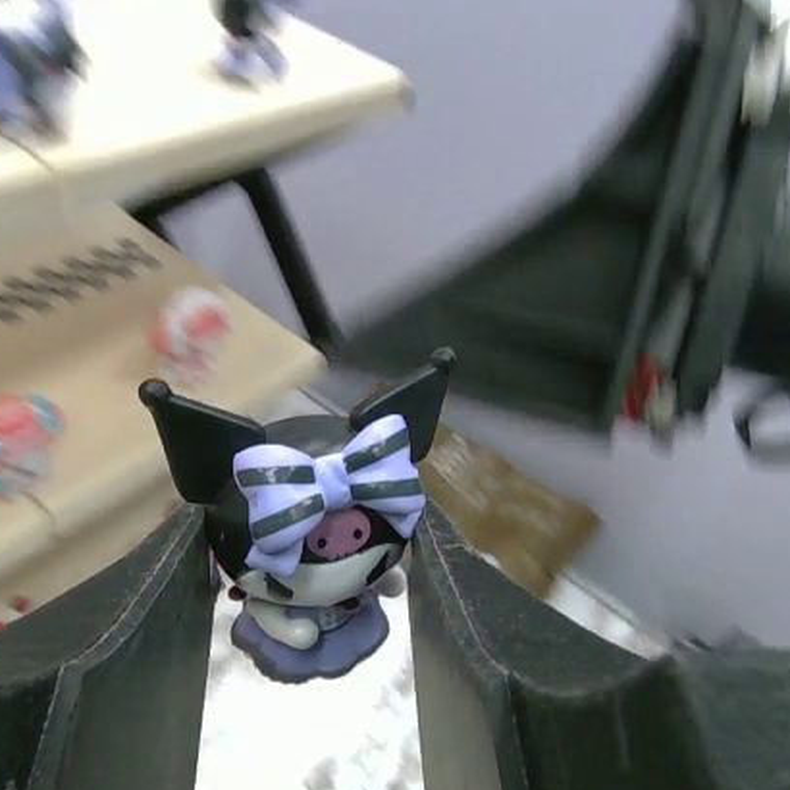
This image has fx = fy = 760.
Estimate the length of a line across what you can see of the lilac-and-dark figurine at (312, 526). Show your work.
Physical size ≈ 4.9 cm
Edges: (301, 416), (328, 677)
Size in the image = √((328 - 301)² + (677 - 416)²) = 262 px
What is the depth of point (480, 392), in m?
0.209
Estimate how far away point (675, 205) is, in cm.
17.9
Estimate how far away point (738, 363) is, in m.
0.204
